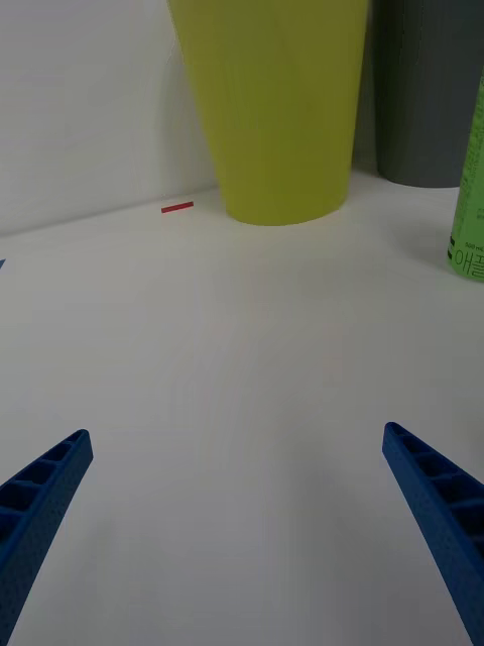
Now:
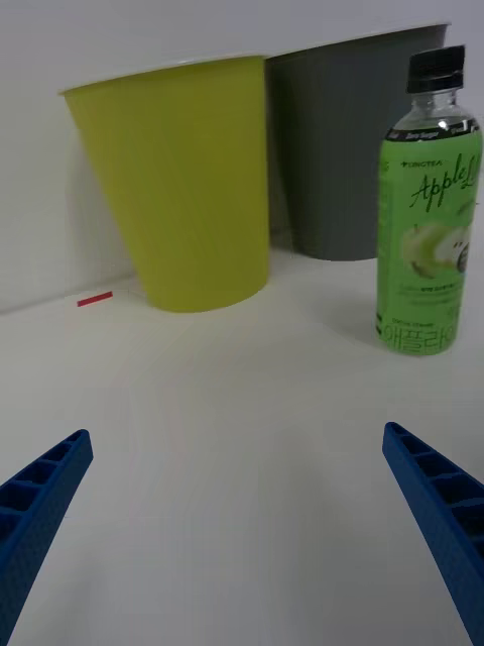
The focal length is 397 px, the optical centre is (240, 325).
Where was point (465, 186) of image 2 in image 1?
out of view
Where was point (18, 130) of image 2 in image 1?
[121, 31]
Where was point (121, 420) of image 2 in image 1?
[198, 307]
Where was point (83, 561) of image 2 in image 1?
[165, 401]
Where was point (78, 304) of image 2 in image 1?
[161, 210]
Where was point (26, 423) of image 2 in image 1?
[120, 302]
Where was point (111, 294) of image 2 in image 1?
[192, 203]
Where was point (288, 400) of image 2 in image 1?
[349, 307]
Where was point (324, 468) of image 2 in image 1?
[371, 363]
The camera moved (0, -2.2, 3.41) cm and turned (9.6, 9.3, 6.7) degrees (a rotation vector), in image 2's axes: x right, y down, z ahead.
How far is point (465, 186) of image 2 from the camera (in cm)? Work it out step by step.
In image 1: out of view, so can't triangulate
Depth ≈ 24.9 cm
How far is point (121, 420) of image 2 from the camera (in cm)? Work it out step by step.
In image 1: (198, 307)
Lens distortion: small
Corrected for the turn = (198, 307) rotated by (-9.6, -9.3, -6.7) degrees = (133, 383)
Shift in y = 383 − 420 = -37 px
Pixels from centre = 383 − 325 = 58 px
Depth = (focal length × move down − pixels from centre × move ahead) / shift = (397 × (-2.2) − 58 × 3.41) / (-37) = (-873.4 − 197.78) / (-37) = -1071.18 / (-37) = 29.0 cm
